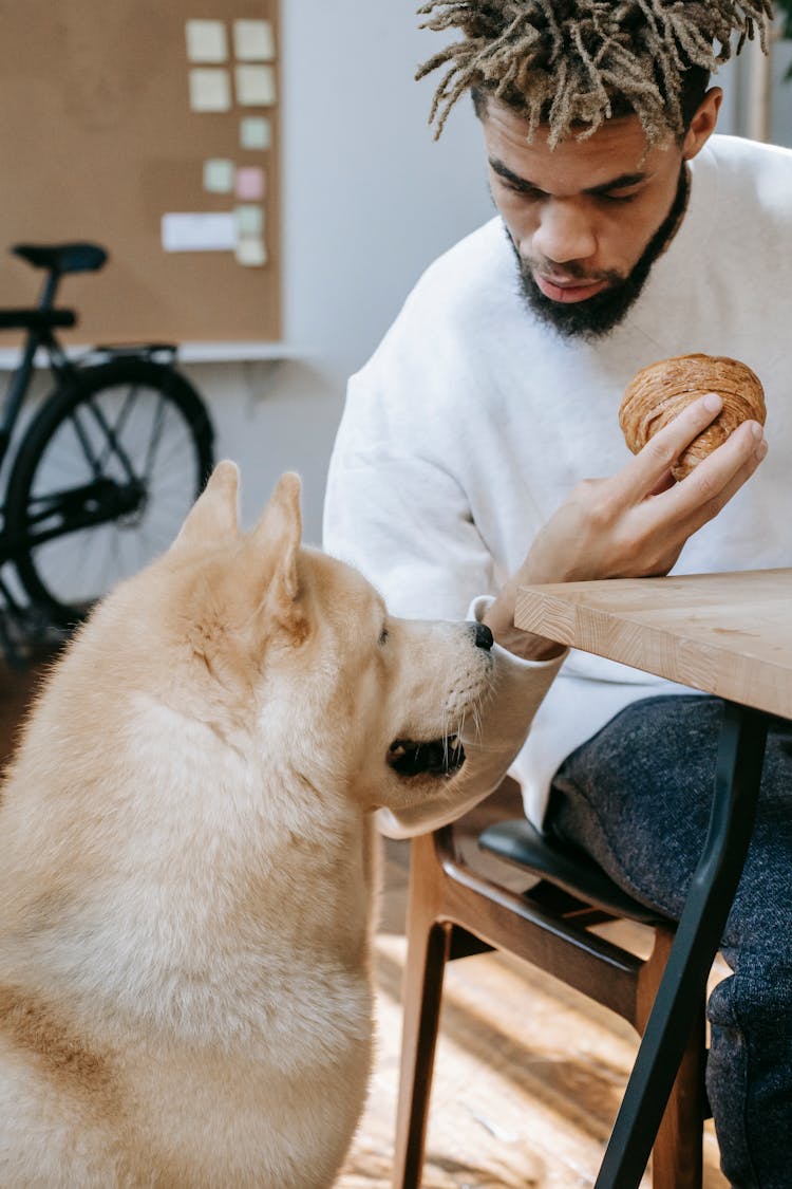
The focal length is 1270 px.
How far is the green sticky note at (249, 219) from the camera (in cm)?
415.6
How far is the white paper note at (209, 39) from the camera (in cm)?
396.9
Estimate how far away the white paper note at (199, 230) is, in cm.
407.0
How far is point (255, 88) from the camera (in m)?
4.066
